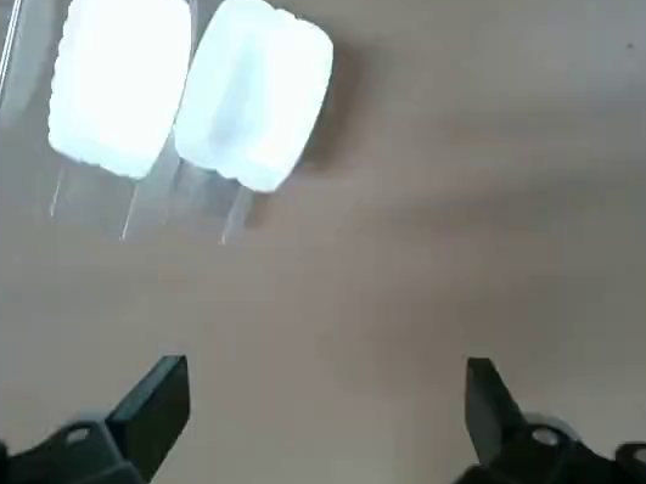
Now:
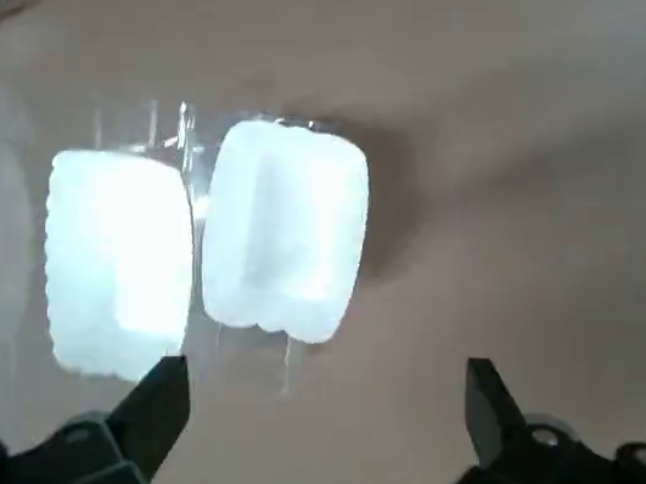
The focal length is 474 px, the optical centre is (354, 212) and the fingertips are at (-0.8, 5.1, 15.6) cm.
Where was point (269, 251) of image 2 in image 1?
[233, 117]
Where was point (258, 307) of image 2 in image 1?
[218, 157]
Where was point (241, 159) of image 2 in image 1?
[229, 30]
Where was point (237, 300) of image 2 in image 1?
[203, 147]
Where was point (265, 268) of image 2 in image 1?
[228, 130]
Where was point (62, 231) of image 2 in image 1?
[77, 37]
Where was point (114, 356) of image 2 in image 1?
[98, 155]
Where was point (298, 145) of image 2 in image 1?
[279, 28]
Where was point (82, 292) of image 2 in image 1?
[80, 100]
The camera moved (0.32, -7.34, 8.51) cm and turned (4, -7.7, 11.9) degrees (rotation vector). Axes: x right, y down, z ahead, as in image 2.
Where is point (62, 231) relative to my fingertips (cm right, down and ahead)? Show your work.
Match in image 1: (77, 37)
Lens distortion: small
Corrected for the turn = (77, 37) rotated by (-4, 7.7, -11.9) degrees = (137, 133)
Shift in y = 133 - 231 = -98 px
Pixels from centre = 133 - 212 = -79 px
Depth = (focal length * move down - pixels from centre * move ahead) / shift = (474 * (-7.34) - (-79) * 8.51) / (-98) = (-3479.16 - (-672.29)) / (-98) = -2806.87 / (-98) = 28.6 cm
Right of the camera ~ -17.8 cm
Down from the camera ~ 1.2 cm
Offset = (right, down, depth) - fingertips = (-17.8, 1.2, 28.6) - (-0.8, 5.1, 15.6) = (-17.0, -3.9, 13.0) cm
If I closed now, would that point be between the fingertips? no
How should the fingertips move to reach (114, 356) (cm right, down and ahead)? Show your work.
Match in image 1: (98, 155)
Lens distortion: small
Corrected for the turn = (98, 155) rotated by (-4, 7.7, -11.9) degrees = (173, 235)
Shift in y = 235 - 356 = -121 px
Pixels from centre = 235 - 212 = 23 px
Depth = (focal length * move down - pixels from centre * move ahead) / shift = (474 * (-7.34) - 23 * 8.51) / (-121) = (-3479.16 - 195.73) / (-121) = -3674.89 / (-121) = 30.4 cm
Right of the camera ~ -15.6 cm
Down from the camera ~ 9.4 cm
Offset = (right, down, depth) - fingertips = (-15.6, 9.4, 30.4) - (-0.8, 5.1, 15.6) = (-14.8, 4.3, 14.8) cm
If I closed now, would that point be between the fingertips? no
